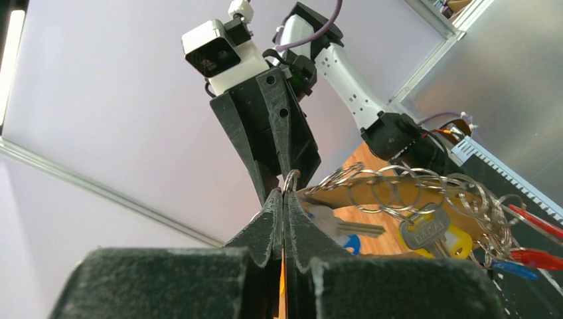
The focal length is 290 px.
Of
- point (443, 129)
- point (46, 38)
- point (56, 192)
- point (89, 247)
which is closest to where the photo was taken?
point (443, 129)

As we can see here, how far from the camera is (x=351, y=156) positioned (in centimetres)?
87.7

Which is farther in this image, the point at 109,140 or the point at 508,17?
the point at 109,140

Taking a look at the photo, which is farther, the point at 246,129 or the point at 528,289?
the point at 528,289

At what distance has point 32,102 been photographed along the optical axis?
84.2 centimetres

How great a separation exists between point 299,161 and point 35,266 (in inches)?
50.95

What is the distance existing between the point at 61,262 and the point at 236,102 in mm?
1209

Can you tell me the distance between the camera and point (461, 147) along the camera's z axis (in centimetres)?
53.5

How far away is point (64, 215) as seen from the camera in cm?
100.2

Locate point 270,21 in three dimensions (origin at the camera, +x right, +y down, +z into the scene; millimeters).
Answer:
(-41, -359, 730)

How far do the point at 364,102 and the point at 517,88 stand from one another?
25.9 centimetres

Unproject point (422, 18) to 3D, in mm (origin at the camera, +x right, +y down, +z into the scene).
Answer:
(352, -373, 736)

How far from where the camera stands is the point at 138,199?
1.024m

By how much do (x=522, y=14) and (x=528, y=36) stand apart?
0.248ft

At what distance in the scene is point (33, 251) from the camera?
103.6 cm

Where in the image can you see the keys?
(432, 229)

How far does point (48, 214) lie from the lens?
0.995m

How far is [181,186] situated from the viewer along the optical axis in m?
0.997
